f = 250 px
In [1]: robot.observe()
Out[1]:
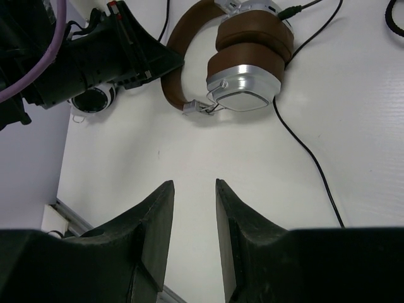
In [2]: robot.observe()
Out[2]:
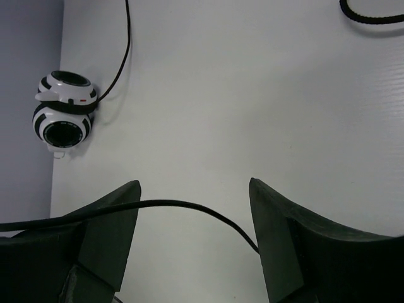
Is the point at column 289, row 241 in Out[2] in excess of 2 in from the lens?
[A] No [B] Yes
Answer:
[B]
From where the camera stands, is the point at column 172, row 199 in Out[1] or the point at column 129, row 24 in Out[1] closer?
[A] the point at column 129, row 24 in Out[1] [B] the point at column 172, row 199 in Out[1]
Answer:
[B]
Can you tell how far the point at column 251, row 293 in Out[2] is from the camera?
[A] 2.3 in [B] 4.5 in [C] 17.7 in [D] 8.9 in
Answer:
[D]
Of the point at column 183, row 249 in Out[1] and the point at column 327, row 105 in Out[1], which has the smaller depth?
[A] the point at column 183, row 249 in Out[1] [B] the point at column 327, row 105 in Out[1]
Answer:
[B]
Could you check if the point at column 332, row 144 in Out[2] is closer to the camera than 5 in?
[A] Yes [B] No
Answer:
[B]
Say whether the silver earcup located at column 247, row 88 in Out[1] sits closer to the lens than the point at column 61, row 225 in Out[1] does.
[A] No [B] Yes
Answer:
[B]
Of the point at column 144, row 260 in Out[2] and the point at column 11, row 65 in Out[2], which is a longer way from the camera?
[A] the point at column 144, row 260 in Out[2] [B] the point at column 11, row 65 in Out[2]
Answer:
[B]
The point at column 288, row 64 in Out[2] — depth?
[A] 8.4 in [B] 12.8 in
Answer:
[A]
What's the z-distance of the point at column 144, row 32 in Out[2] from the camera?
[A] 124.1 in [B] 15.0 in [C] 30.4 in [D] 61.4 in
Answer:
[B]
